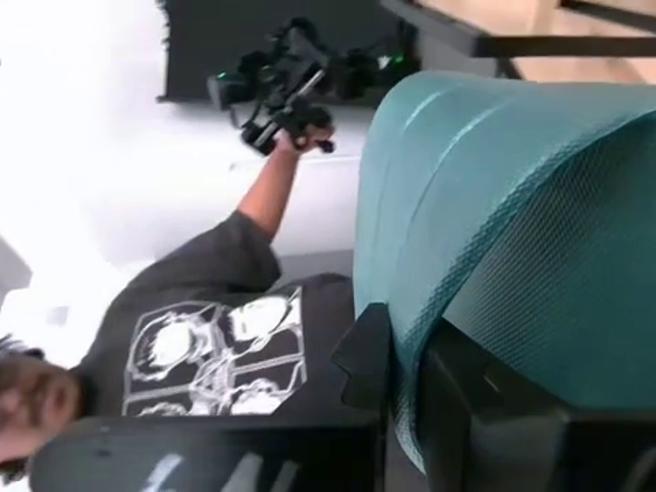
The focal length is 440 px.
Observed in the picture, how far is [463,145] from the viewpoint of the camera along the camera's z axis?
3.58 inches

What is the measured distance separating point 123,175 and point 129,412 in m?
2.852

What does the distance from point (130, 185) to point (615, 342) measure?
348.7cm

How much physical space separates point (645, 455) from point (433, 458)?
0.157 feet

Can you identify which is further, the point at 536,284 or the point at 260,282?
the point at 260,282

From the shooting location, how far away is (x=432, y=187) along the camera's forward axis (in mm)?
94

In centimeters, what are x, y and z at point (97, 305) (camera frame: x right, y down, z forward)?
(-189.5, 49.2, 377.9)

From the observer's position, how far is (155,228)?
3.580 metres

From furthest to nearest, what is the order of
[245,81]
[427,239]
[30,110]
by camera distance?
1. [30,110]
2. [245,81]
3. [427,239]

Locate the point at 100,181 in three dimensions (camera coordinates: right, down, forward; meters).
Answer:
(-1.601, -0.459, 3.232)

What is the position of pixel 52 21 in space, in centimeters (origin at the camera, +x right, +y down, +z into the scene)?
(-191.4, -156.9, 320.0)

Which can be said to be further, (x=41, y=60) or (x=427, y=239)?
(x=41, y=60)

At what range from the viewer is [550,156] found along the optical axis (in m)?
0.068

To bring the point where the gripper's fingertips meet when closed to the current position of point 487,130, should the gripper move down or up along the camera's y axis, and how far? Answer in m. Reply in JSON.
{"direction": "up", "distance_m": 0.042}

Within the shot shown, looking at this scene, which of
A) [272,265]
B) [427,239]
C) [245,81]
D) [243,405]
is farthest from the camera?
[272,265]

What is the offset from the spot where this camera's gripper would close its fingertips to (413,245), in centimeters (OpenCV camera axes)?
(0.0, -1.9, -1.6)

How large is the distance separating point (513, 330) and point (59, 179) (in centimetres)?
368.6

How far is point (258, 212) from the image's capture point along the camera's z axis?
909 mm

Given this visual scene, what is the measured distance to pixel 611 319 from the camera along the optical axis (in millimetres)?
119

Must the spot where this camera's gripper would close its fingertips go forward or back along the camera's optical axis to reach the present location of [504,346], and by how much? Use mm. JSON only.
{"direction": "forward", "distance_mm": 24}

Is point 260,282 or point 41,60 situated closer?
point 260,282

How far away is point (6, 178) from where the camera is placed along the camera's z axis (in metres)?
3.193

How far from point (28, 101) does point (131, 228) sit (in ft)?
3.594

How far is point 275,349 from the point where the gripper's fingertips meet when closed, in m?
0.591

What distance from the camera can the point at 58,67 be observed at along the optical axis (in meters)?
3.225

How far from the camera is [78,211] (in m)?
3.423

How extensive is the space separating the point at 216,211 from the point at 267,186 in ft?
8.699
